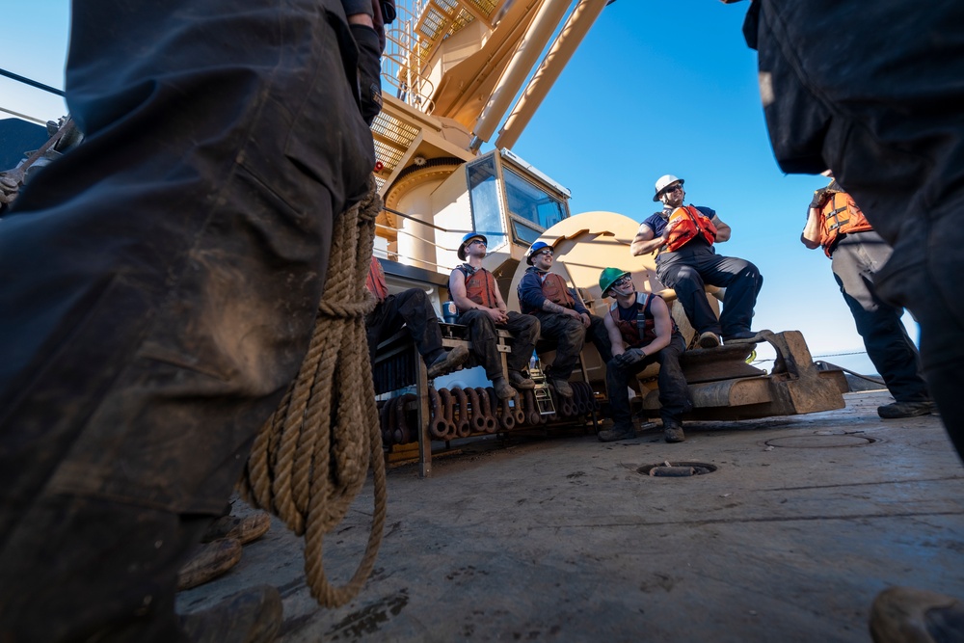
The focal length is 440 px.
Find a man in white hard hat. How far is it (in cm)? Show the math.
Position in the image: (699, 265)
Edge pixels: (656, 180), (743, 340)
Size in pixels = √((743 - 656)² + (340 - 180)²) = 182 px
Physical size ≈ 119.9 cm
Distance = focal length × physical size / size in pixels = 440 × 119.9 / 182 = 289.9 cm
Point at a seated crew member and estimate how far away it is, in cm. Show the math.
Position in the image: (641, 355)
Edge pixels: (626, 272), (668, 442)
Size in pixels = √((668 - 626)² + (442 - 272)²) = 175 px
Physical size ≈ 110.7 cm
Distance = focal length × physical size / size in pixels = 440 × 110.7 / 175 = 278.3 cm
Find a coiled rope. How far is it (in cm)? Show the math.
Position in the image: (329, 418)
Edge pixels: (311, 595), (369, 178)
Size in pixels = √((369 - 311)² + (595 - 178)²) = 421 px
Physical size ≈ 81.8 cm
Distance = focal length × physical size / size in pixels = 440 × 81.8 / 421 = 85.5 cm
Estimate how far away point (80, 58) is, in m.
0.72
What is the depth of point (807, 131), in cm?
85.9
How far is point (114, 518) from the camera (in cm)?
57.1
